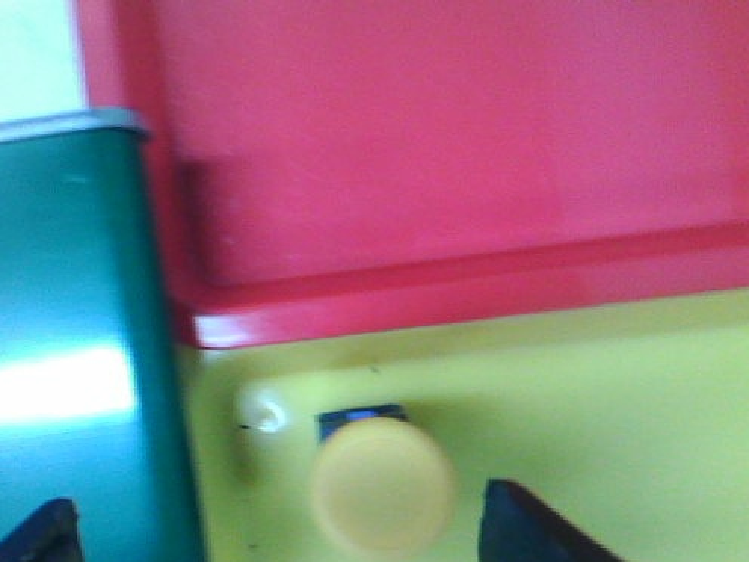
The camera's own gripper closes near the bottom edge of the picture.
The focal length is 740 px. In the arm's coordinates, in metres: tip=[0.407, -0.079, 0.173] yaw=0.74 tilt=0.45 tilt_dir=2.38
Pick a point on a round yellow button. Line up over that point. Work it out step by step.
Round yellow button: at (382, 487)
Going straight down, the gripper lands at: (300, 494)
Error right in the picture ≈ 0.020 m
Error up in the picture ≈ 0.002 m
Picture right, in the arm's axes = (cos(yaw), sin(yaw)) = (cos(0.74), sin(0.74)) = (0.738, 0.674)
Picture up, in the arm's axes = (-sin(yaw), cos(yaw)) = (-0.674, 0.738)
Move = error right · picture right + error up · picture up = 0.020 · (0.738, 0.674) + 0.002 · (-0.674, 0.738) = (0.013, 0.015) m
New position = tip + move = (0.407, -0.079) + (0.013, 0.015) = (0.420, -0.064) m
Length of the move = √(0.013² + 0.015²) = 0.01985 m
Lined up before the move (within 0.02 m)? 0.01985 < 0.02, so yes
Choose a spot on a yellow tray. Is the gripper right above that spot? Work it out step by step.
Yellow tray: at (610, 410)
Going straight down, the gripper lands at: (300, 494)
Error right in the picture ≈ 0.108 m
Error up in the picture ≈ 0.020 m
Picture right, in the arm's axes = (cos(yaw), sin(yaw)) = (cos(0.74), sin(0.74)) = (0.738, 0.674)
Picture up, in the arm's axes = (-sin(yaw), cos(yaw)) = (-0.674, 0.738)
Move = error right · picture right + error up · picture up = 0.108 · (0.738, 0.674) + 0.020 · (-0.674, 0.738) = (0.066, 0.088) m
New position = tip + move = (0.407, -0.079) + (0.066, 0.088) = (0.473, 0.009) m
Length of the move = √(0.066² + 0.088²) = 0.110 m
Lined up (within 0.02 m)? 0.110 ≥ 0.02, so no
